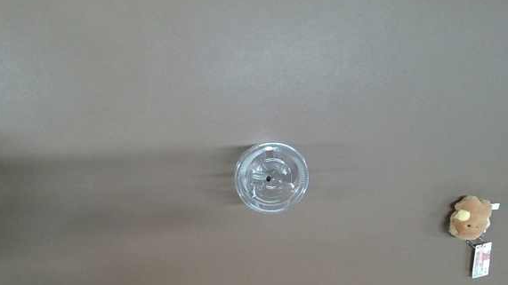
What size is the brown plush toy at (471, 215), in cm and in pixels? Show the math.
Actual size ≈ 7.6 cm
Edge pixels: (464, 239), (477, 198)
Size in the image = √((477 - 464)² + (239 - 198)²) = 43 px
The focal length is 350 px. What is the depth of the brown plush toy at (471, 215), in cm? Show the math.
Distance from the camera = focal length × actual size / size in the image = 350 × 7.6 / 43 = 61.9 cm
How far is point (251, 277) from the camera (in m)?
0.65
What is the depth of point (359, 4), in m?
0.53
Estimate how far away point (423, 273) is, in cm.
65.0
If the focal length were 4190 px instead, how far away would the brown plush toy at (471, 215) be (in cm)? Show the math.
Distance from the camera = focal length × actual size / size in the image = 4190 × 7.6 / 43 = 740.6 cm
